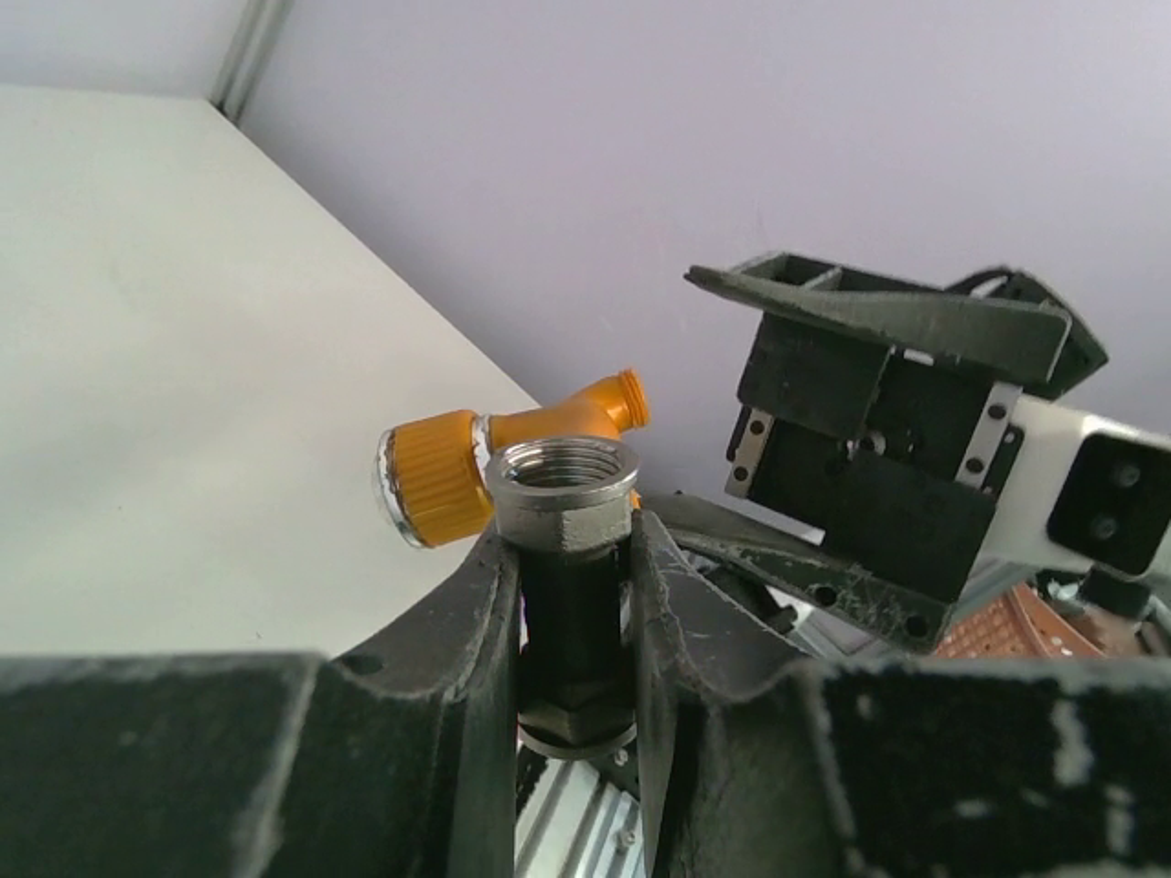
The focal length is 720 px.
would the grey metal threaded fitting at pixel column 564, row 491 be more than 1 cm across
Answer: Yes
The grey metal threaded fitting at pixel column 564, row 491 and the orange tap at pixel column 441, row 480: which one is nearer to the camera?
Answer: The grey metal threaded fitting
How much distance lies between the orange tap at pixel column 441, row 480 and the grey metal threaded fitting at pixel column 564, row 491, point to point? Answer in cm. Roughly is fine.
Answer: 9 cm
